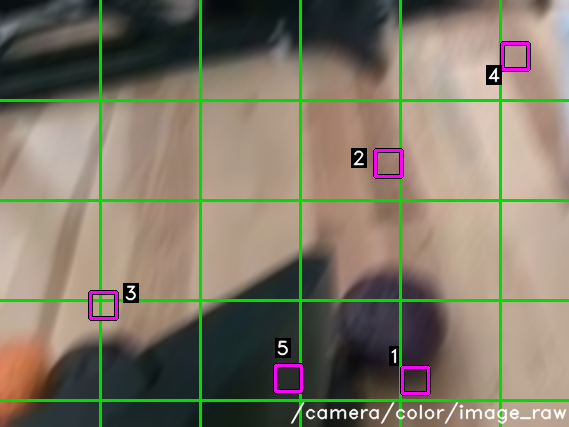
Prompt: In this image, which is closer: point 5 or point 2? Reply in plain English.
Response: Comparing point 5 with point 2, the nearer to the camera is point 5.

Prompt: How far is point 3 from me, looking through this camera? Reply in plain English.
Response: The depth of point 3 is 59.4 cm.

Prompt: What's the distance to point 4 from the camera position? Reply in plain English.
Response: Seen from the camera, point 4 lies at a depth of 69.2 cm.

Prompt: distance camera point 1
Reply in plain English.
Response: The camera depth at point 1 is 46.8 cm.

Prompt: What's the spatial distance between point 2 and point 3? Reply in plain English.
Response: A straight line from point 2 to point 3 would be 22.6 cm long.

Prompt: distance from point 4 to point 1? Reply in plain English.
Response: The actual distance between point 4 and point 1 is close to 35.0 cm.

